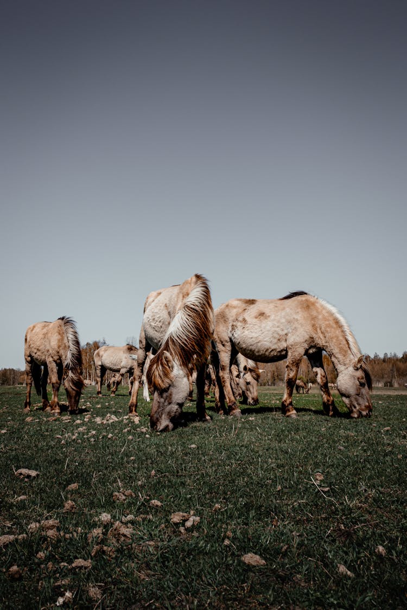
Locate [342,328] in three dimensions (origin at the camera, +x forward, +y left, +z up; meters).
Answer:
(9.34, -3.93, -0.67)

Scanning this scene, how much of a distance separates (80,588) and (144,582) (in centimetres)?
39

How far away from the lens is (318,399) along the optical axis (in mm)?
17938

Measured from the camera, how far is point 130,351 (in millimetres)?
25578

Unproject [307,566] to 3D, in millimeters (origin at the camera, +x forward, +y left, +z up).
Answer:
(2193, -689, -1734)

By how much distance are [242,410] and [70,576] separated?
9797 millimetres

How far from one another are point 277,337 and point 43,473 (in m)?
7.12

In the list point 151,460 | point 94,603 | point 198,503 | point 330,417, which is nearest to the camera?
point 94,603

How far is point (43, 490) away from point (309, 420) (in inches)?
247

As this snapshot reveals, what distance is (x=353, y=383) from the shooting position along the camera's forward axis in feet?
28.9

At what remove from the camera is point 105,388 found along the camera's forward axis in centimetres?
3231

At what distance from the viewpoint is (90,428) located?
7391mm

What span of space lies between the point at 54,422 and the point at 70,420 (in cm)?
44

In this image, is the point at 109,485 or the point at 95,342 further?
the point at 95,342

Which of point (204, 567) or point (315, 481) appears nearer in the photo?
point (204, 567)

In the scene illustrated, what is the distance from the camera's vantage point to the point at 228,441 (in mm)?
5641

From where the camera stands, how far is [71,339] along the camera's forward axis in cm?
1159

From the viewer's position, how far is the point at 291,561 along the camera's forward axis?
89.2 inches

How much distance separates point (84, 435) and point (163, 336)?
3415 mm

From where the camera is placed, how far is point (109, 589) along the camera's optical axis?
2061 millimetres

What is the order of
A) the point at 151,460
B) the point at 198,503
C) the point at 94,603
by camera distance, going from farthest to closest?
the point at 151,460 > the point at 198,503 > the point at 94,603

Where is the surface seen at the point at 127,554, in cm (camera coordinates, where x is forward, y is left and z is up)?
(239, 55, -181)
